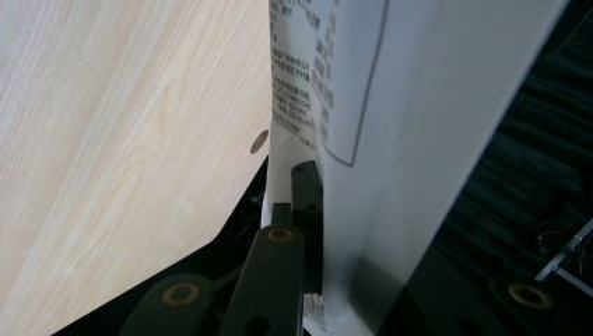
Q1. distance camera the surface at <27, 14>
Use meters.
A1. It's roughly 0.140 m from the lens.

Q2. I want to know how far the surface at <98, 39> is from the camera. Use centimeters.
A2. I'd say 17.5 cm.

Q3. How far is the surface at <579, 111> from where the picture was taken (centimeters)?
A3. I'd estimate 163.5 cm.

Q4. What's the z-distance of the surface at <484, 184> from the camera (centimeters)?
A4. Its depth is about 181.1 cm.

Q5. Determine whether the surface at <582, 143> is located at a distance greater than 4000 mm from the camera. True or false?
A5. False.

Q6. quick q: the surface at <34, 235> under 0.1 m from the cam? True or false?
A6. False.

